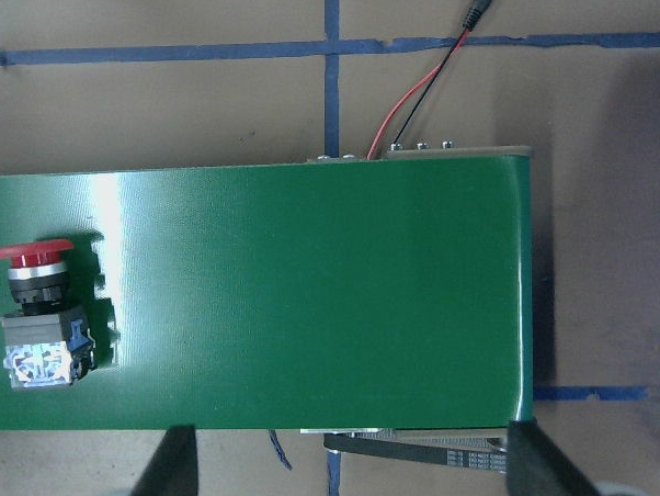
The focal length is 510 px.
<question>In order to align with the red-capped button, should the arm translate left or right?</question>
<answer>left</answer>
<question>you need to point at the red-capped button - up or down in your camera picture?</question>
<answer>up</answer>
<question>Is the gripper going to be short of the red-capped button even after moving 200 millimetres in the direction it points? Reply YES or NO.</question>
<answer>NO</answer>
